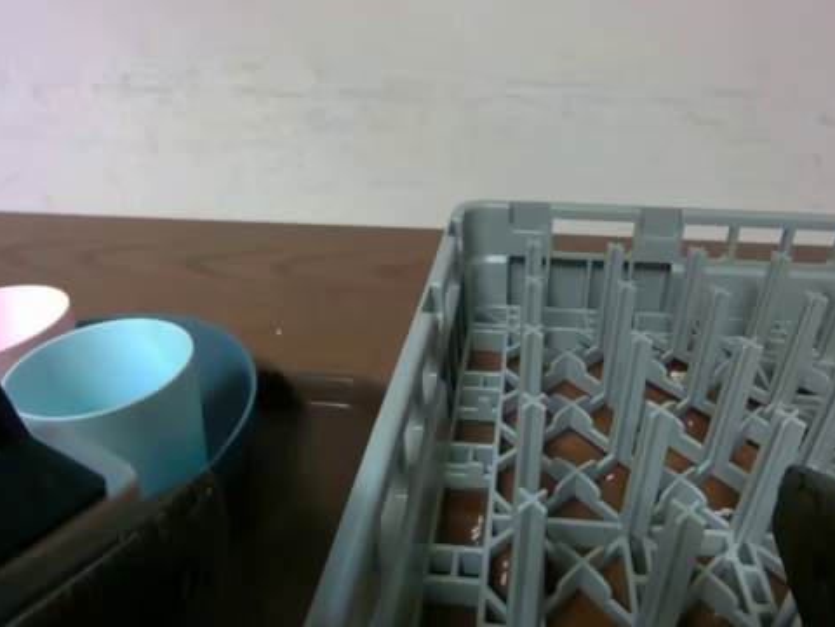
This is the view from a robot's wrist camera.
Query: Would shoving the blue plate at (223, 359) leftward bring it closer to the middle of the picture?
Result: No
Query: To set a sponge in the opposite half of the image from the part of the blue plate at (223, 359), should the robot put it in the left or right half?
Result: Right
Query: Want the light blue cup at (103, 382) closer to the image centre? Push it from which side, left or right?
Result: Left
Query: If you stood behind the camera looking the way it points, which hand would be on the side of the light blue cup at (103, 382): left or right?
Result: Left
